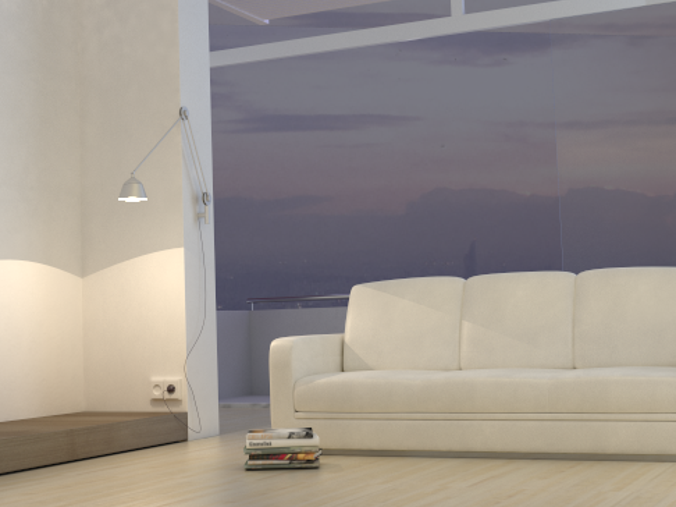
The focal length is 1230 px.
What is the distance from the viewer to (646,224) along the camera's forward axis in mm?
8517

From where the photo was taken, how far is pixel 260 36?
45.2 feet

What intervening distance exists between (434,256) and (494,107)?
192 centimetres

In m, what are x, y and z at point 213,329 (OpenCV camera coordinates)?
(-0.73, 0.44, 7.25)

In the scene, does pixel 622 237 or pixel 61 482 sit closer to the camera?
pixel 61 482

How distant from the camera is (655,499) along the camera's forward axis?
4.27 metres

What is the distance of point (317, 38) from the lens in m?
9.56

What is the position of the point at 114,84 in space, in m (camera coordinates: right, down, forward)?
(-1.32, -1.00, 7.23)

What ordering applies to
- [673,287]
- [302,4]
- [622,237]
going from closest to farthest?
1. [673,287]
2. [622,237]
3. [302,4]

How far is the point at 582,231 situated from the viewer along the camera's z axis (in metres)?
8.69

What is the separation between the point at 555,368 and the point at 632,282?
0.56 meters

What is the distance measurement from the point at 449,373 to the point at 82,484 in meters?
1.78

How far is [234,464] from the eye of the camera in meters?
5.68

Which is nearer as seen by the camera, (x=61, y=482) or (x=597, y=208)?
(x=61, y=482)

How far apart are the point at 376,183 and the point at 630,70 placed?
5.70 meters

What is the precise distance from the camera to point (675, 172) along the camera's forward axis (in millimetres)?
8453

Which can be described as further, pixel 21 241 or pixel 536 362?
pixel 21 241

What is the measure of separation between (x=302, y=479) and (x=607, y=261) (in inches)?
164

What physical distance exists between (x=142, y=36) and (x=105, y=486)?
10.2 feet

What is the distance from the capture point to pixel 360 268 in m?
13.9

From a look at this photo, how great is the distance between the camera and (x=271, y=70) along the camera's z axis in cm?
1380

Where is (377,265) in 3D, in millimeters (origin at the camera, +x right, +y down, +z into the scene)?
(444, 130, 13992)

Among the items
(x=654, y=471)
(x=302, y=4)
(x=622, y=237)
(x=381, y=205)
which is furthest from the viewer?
(x=381, y=205)
